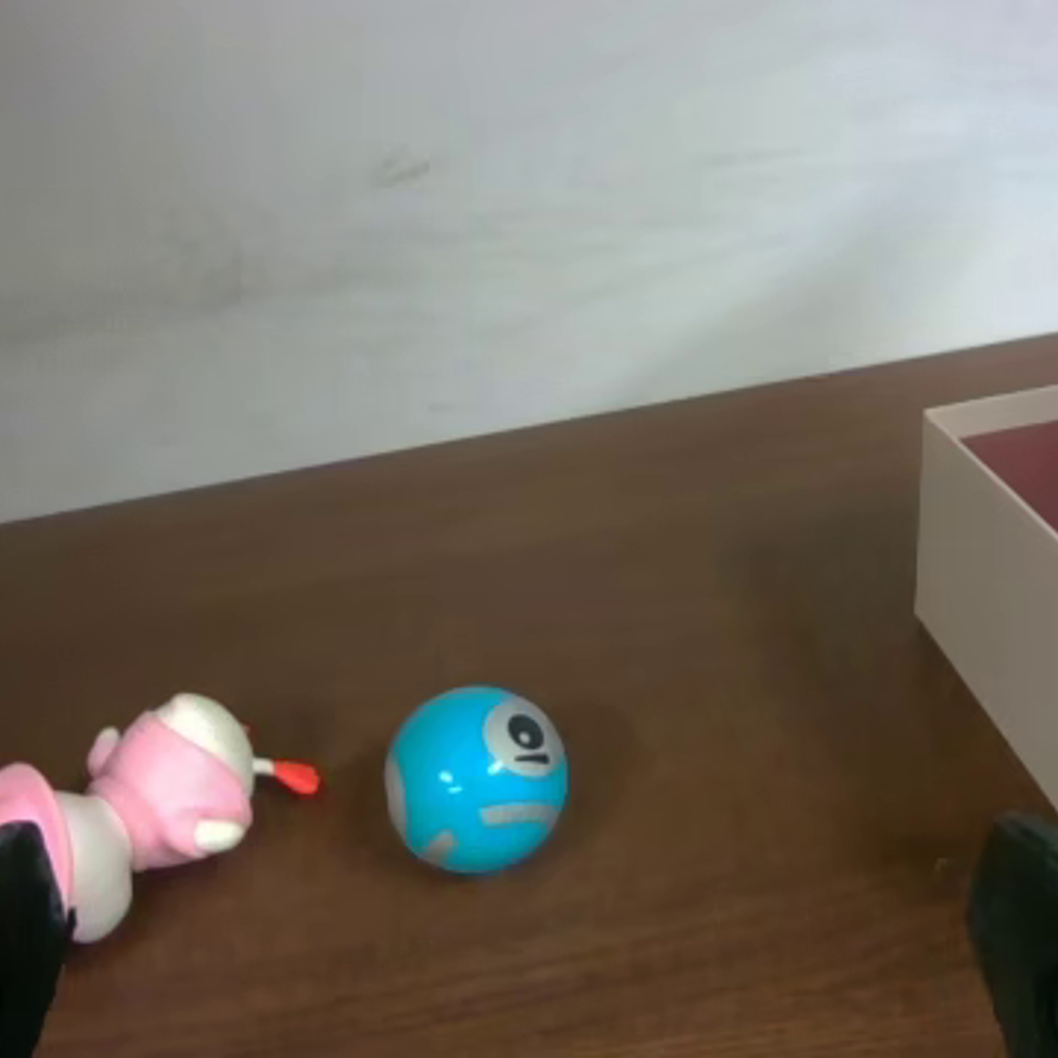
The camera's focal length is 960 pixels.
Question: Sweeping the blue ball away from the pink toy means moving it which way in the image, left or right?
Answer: right

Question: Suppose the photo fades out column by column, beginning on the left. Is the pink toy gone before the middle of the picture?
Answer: yes

